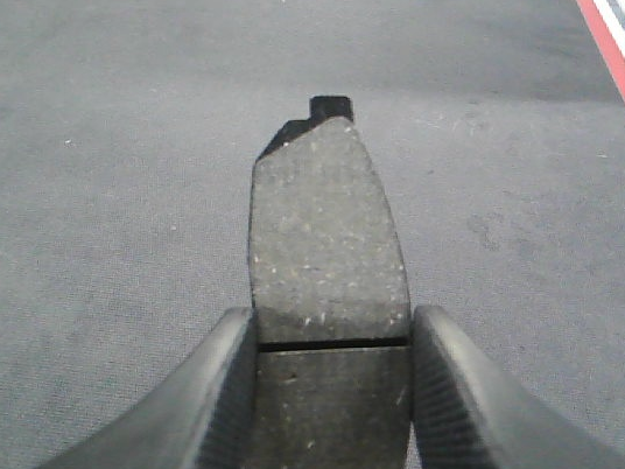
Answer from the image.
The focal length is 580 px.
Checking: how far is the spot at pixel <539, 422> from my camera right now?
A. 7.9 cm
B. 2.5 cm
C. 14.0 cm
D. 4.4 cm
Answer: A. 7.9 cm
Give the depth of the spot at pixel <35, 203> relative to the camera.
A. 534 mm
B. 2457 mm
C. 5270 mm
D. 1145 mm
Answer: A. 534 mm
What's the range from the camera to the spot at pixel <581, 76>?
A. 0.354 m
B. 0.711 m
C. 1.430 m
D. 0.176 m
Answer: B. 0.711 m
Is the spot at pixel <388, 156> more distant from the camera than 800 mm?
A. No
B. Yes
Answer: A. No
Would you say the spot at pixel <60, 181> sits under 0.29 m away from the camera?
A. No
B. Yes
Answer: A. No
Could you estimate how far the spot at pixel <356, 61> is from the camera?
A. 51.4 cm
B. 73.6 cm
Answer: B. 73.6 cm
